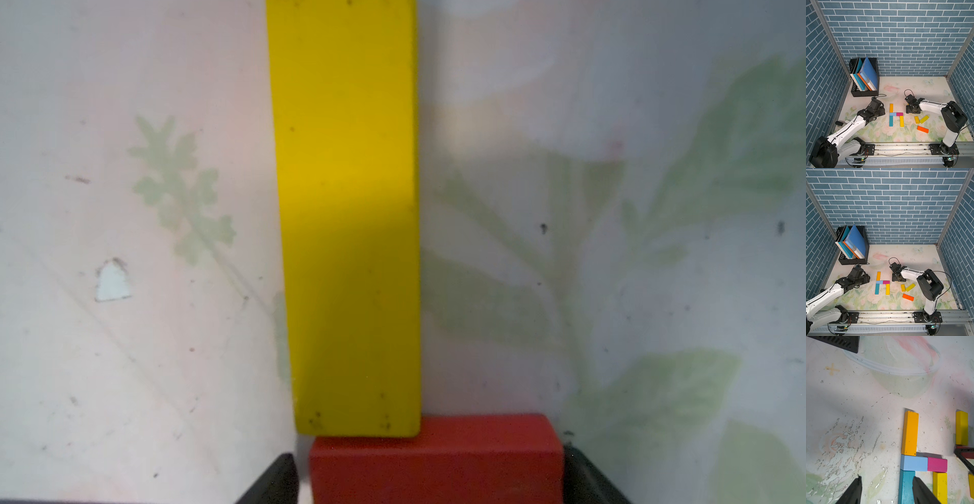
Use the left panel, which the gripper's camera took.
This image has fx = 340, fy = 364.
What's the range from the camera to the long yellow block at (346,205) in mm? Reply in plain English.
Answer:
I'd say 75 millimeters.
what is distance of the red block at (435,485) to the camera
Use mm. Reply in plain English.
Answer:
Roughly 77 millimeters from the viewpoint.
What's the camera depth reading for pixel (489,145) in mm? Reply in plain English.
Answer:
The depth is 84 millimeters.
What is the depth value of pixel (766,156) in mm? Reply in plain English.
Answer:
It's 79 millimeters away.
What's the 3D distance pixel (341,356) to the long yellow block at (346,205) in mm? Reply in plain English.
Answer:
Roughly 32 millimeters in a straight line.
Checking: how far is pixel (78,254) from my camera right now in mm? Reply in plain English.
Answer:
Close to 96 millimeters.
